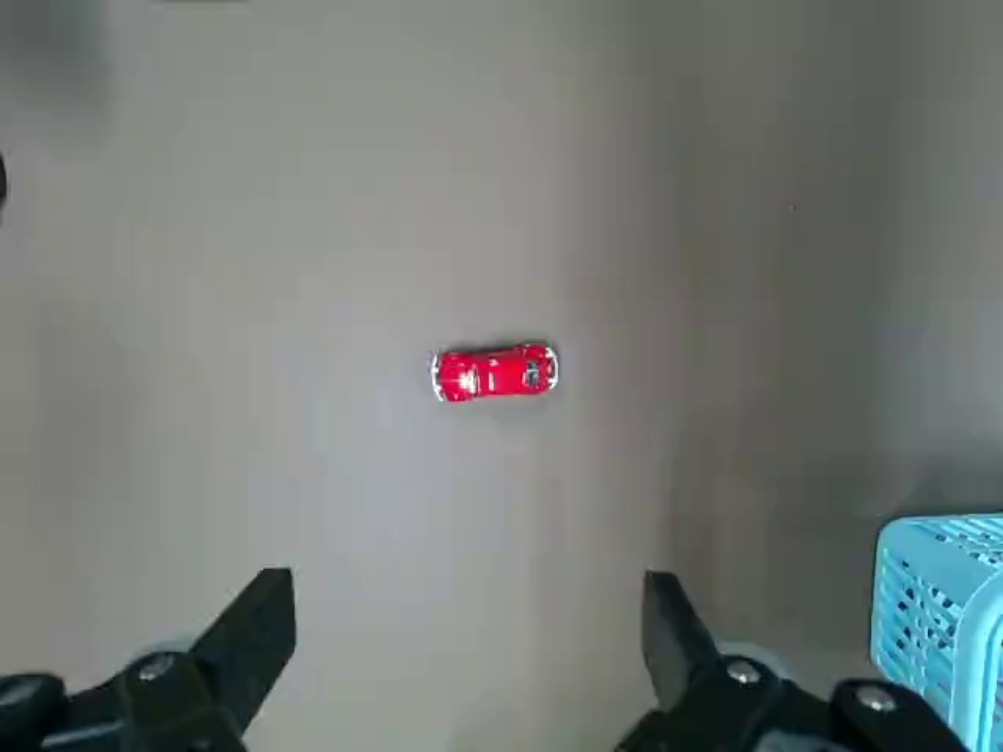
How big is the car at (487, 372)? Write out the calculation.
True size ≈ 11.7 cm
Opposite edges: (433, 377), (558, 366)
Size in pixels = sqrt((558 - 433)^2 + (377 - 366)^2) = 125 px
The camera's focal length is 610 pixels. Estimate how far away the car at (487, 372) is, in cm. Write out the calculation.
Distance = focal length * true size / size in pixels = 610 * 11.7 / 125 = 57.1 cm
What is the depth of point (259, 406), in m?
0.594
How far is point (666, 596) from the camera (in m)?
0.122
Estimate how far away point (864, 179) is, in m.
0.551
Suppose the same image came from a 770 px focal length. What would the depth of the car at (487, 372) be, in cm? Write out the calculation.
Distance = focal length * true size / size in pixels = 770 * 11.7 / 125 = 72.1 cm
